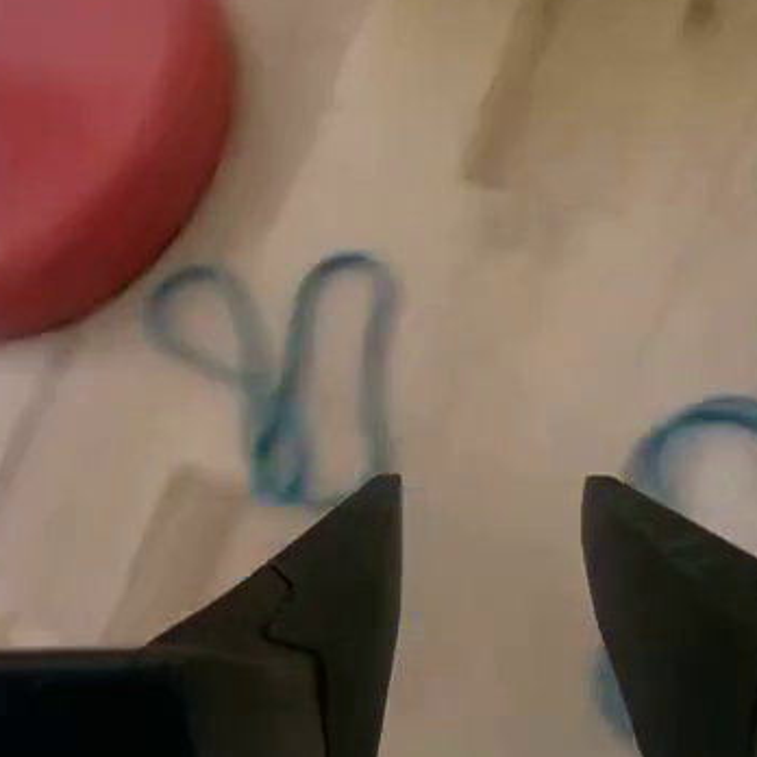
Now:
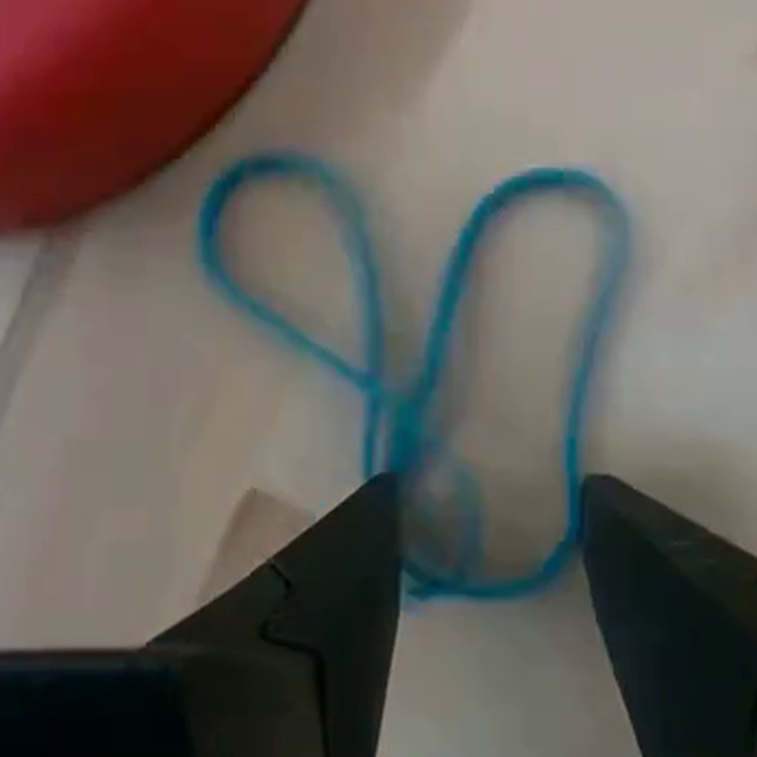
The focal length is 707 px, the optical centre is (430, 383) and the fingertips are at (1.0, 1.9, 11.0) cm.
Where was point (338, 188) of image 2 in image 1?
[227, 281]
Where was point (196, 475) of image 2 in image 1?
[146, 460]
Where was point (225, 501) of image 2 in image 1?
[163, 474]
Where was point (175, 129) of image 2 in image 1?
[131, 256]
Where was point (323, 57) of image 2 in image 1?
[219, 212]
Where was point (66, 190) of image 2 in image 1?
[75, 299]
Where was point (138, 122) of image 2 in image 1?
[110, 252]
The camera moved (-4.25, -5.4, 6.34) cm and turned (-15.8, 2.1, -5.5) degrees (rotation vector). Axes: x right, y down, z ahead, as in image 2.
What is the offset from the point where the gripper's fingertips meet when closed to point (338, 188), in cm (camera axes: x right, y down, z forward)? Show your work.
Same point in image 1: (227, 281)
Lens distortion: small
Without the rotation = (227, 281) rotated by (15.8, -2.1, 5.5) degrees = (201, 43)
Disparity in y = 43 − 188 = -145 px
Pixels from centre = 43 − 383 = -340 px
Depth = (focal length × move down − pixels from centre × move ahead) ÷ disparity = (707 × (-5.4) − (-340) × 6.34) ÷ (-145) = (-3817.8 − (-2155.6)) ÷ (-145) = -1662.2 ÷ (-145) = 11.5 cm
Right of the camera = (x − centre x) × depth ÷ focal length = (338 − 430) × 11.5 ÷ 707 = -1.5 cm
Down from the camera = (y − centre y) × depth ÷ focal length = (188 − 383) × 11.5 ÷ 707 = -3.2 cm
From the fingertips = (right, down, depth) − fingertips = (-1.5, -3.2, 11.5) − (1.0, 1.9, 11.0) = (-2.5, -5.1, 0.5) cm
Is that point where the fingertips would close? no
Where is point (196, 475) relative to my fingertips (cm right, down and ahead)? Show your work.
Same point in image 1: (146, 460)
Lens distortion: small
Without the rotation = (146, 460) rotated by (15.8, -2.1, 5.5) degrees = (114, 234)
Disparity in y = 234 − 475 = -241 px
Pixels from centre = 234 − 383 = -149 px
Depth = (focal length × move down − pixels from centre × move ahead) ÷ disparity = (707 × (-5.4) − (-149) × 6.34) ÷ (-241) = (-3817.8 − (-944.66)) ÷ (-241) = -2873.14 ÷ (-241) = 11.9 cm
Right of the camera = (x − centre x) × depth ÷ focal length = (196 − 430) × 11.9 ÷ 707 = -3.9 cm
Down from the camera = (y − centre y) × depth ÷ focal length = (475 − 383) × 11.9 ÷ 707 = 1.5 cm
From the fingertips = (right, down, depth) − fingertips = (-3.9, 1.5, 11.9) − (1.0, 1.9, 11.0) = (-4.9, -0.4, 0.9) cm
Is that point where the fingertips would close? maybe
